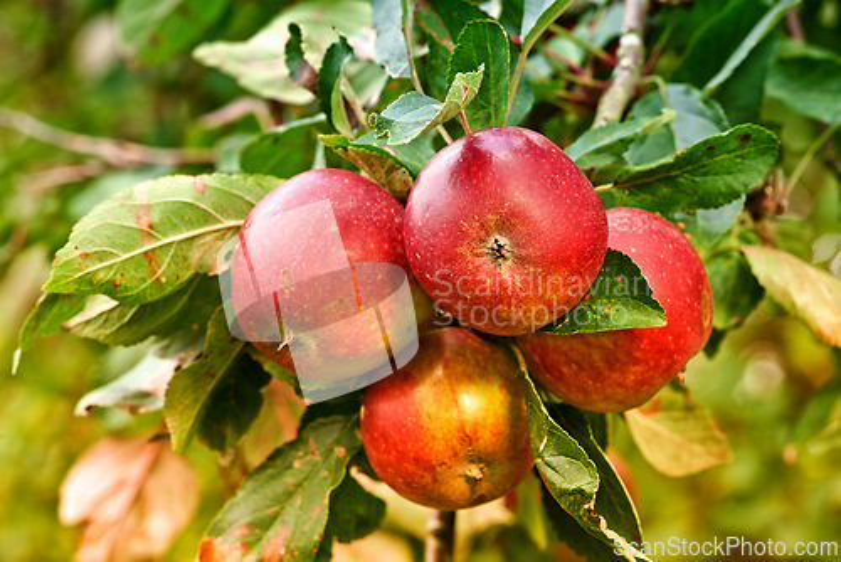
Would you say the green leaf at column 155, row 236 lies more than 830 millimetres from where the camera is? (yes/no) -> no
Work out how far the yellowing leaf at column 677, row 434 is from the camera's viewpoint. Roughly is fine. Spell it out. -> four hundred fifty-nine millimetres
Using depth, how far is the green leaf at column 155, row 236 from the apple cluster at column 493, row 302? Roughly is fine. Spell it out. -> one hundred twenty-five millimetres
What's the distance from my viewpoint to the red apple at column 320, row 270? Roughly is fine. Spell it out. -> three hundred twenty-nine millimetres
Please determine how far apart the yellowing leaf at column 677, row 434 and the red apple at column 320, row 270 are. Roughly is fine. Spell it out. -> two hundred eleven millimetres
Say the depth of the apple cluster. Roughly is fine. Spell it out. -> three hundred twenty-one millimetres
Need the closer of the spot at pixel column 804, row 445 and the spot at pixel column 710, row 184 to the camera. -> the spot at pixel column 710, row 184
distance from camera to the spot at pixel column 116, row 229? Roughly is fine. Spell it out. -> three hundred fifty-two millimetres
